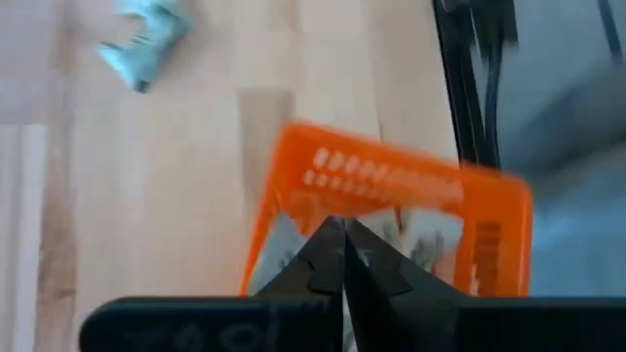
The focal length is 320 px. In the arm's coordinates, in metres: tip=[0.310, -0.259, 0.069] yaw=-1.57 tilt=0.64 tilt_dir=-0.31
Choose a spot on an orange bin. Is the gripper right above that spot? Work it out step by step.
Orange bin: at (344, 175)
Where the gripper would land: (307, 244)
Error right in the picture ≈ 0.012 m
Error up in the picture ≈ 0.030 m
Picture right, in the arm's axes = (cos(yaw), sin(yaw)) = (cos(-1.57), sin(-1.57)) = (0.001, -1.000)
Picture up, in the arm's axes = (-sin(yaw), cos(yaw)) = (1.000, 0.001)
Move = error right × picture right + error up × picture up = 0.012 × (0.001, -1.000) + 0.030 × (1.000, 0.001) = (0.030, -0.012) m
Target = tip + move = (0.310, -0.259) + (0.030, -0.012) = (0.340, -0.271) m
Distance to move = √(0.030² + (-0.012)²) = 0.032 m
Lined up (within 0.02 m)? 0.032 ≥ 0.02, so no
